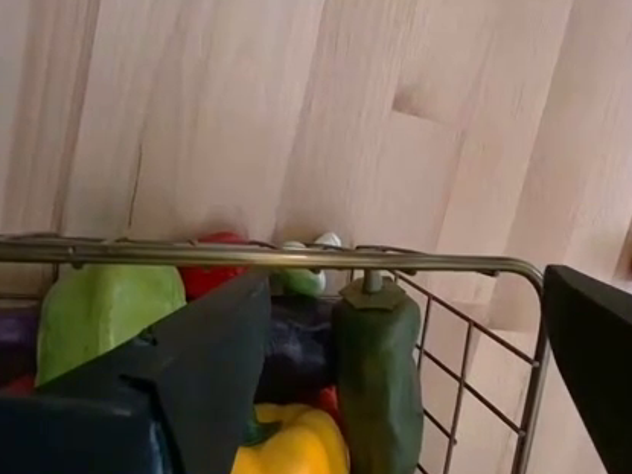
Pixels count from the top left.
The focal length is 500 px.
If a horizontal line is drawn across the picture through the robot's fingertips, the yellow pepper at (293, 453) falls below it.
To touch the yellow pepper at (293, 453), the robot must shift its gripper 34 millimeters left, 99 millimeters down and 48 millimeters forward.
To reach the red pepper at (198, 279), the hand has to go left.
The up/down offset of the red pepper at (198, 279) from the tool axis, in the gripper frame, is 53 millimeters down.
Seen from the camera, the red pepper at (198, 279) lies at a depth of 223 millimeters.
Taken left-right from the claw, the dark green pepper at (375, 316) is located 3 millimeters left.
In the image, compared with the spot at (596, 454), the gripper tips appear higher.
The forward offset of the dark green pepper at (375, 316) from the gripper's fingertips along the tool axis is 70 millimeters.
